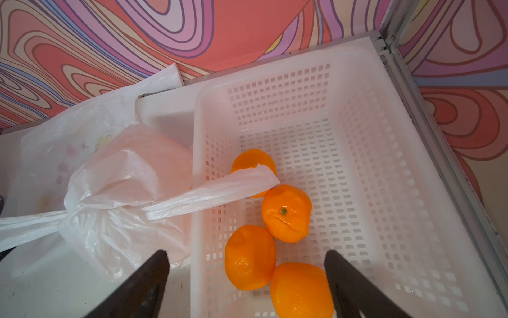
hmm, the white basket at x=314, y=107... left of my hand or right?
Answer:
right
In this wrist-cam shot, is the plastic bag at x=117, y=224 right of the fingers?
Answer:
no
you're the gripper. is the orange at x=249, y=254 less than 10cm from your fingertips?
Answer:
no
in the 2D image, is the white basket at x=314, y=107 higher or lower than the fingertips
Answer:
higher
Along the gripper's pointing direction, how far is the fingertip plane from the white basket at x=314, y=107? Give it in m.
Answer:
0.276
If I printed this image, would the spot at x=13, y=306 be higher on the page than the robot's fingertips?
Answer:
no
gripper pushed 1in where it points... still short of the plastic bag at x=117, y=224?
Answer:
yes
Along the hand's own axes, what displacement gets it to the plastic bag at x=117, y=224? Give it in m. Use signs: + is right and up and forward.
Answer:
-0.136, -0.054, 0.075
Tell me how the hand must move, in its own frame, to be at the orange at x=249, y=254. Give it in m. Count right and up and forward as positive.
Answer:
0.004, -0.112, 0.087
